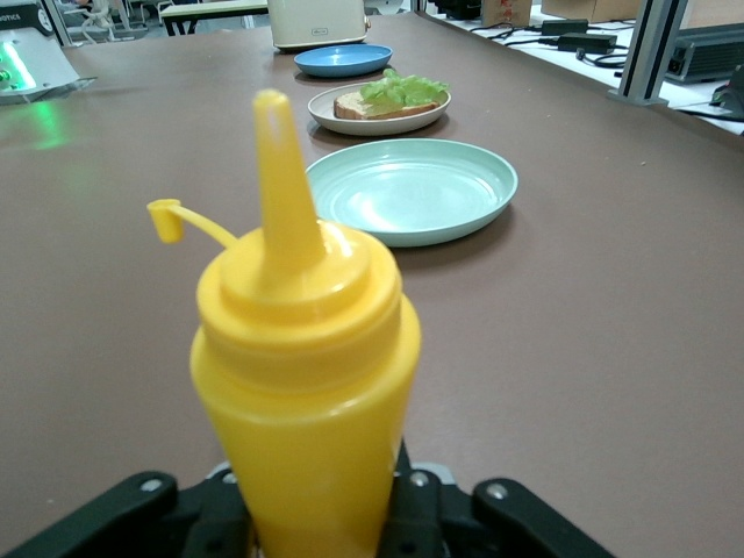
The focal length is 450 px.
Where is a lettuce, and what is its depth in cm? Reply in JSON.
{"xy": [393, 90], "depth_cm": 58.8}
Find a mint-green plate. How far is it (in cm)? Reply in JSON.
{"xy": [414, 192], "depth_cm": 43.1}
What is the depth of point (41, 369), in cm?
28.0
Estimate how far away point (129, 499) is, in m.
0.106
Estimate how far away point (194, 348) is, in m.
0.076
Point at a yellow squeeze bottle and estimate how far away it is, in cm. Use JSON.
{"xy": [306, 348], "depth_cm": 6.6}
